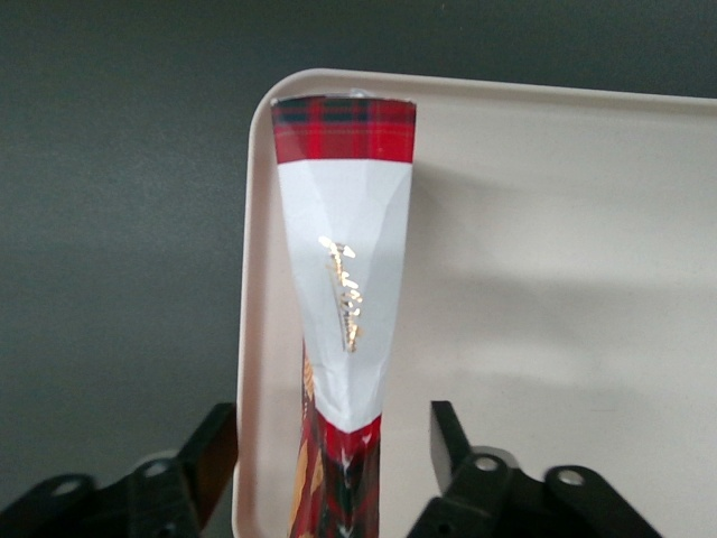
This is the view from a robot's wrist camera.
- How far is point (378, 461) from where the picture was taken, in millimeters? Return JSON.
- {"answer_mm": 130}
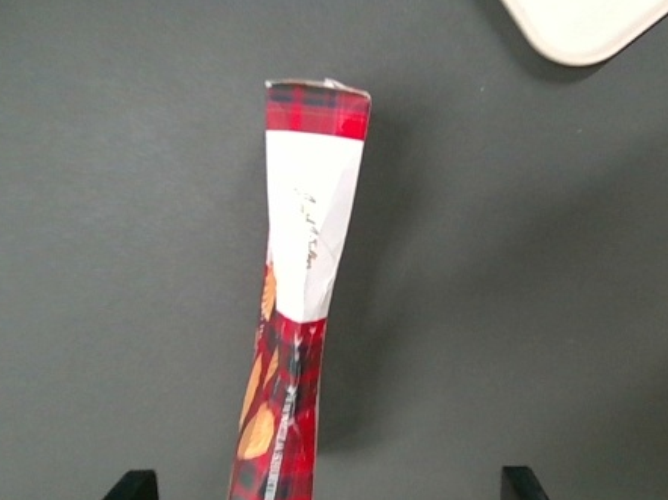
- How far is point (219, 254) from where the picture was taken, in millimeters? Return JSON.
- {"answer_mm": 342}
